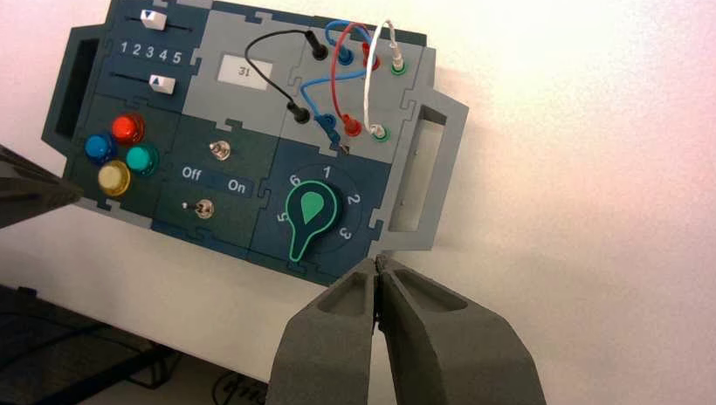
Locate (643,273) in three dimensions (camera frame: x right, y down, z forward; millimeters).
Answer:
(263, 66, 341)

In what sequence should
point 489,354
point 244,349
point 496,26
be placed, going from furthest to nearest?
point 244,349 > point 496,26 > point 489,354

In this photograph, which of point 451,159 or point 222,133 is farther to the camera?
point 222,133

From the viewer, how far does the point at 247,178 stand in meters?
0.33

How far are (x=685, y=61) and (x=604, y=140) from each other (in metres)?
0.10

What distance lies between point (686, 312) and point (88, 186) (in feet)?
1.88

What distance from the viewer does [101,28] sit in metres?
0.37

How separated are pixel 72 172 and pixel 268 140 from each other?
0.21 meters

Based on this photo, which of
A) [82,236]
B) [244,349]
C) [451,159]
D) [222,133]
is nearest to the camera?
[451,159]

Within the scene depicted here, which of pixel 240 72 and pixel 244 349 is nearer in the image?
pixel 240 72

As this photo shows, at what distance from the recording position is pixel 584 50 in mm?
357

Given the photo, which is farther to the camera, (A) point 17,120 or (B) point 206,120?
(A) point 17,120

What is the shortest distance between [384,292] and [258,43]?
29.2 centimetres

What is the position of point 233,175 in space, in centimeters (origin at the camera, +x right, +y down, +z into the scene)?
(-11.1, -2.4, 33.0)

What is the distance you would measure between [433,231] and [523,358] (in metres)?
0.23

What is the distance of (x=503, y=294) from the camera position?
0.36 meters

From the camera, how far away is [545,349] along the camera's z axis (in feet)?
1.16

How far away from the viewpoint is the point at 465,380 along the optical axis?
0.07 meters

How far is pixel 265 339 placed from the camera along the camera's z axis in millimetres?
408

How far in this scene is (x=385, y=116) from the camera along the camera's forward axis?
1.013 ft

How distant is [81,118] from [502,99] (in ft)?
1.38

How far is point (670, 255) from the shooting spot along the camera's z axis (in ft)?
1.11

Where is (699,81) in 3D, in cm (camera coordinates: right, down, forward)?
(31.1, -11.0, 33.8)
